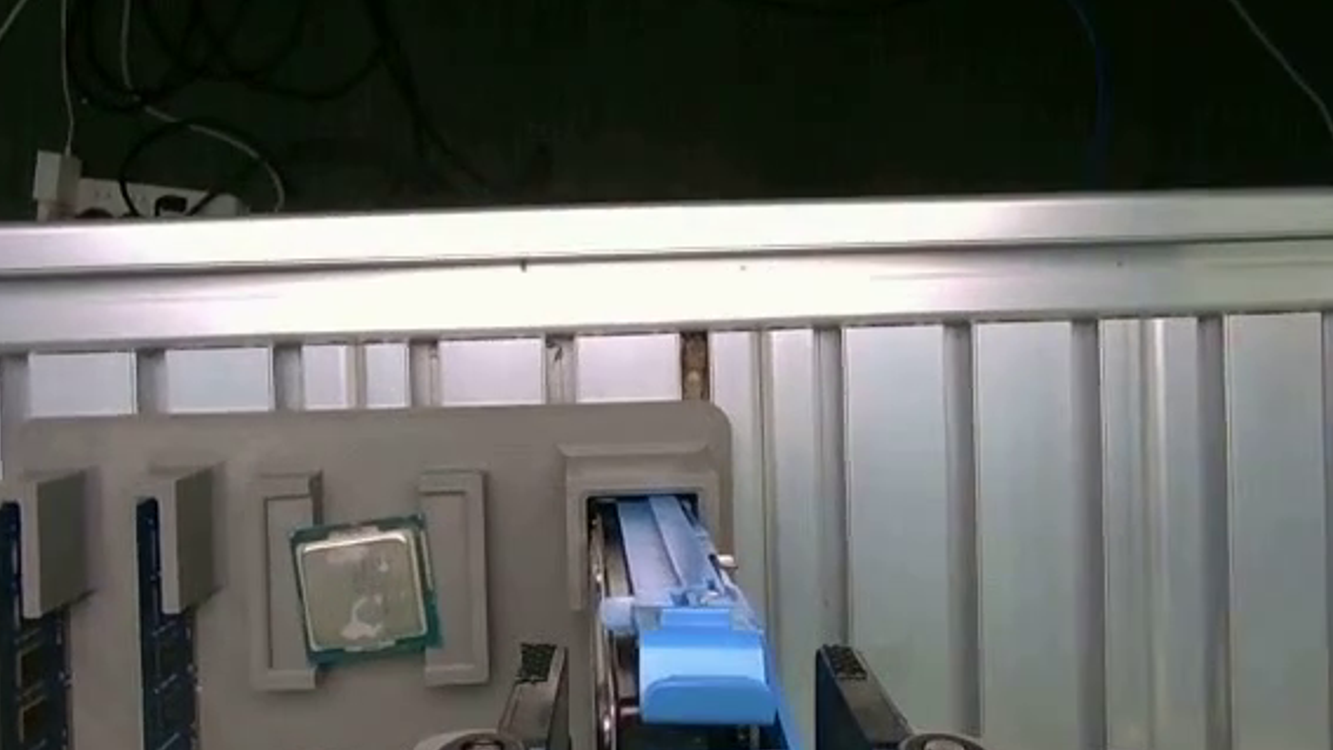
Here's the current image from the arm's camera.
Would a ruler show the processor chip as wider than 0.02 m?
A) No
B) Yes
B)
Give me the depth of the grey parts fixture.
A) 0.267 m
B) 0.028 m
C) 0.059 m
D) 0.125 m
A)
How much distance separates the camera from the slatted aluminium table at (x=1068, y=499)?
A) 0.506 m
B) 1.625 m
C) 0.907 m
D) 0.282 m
D)
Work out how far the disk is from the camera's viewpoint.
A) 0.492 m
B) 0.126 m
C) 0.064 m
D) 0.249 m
B)
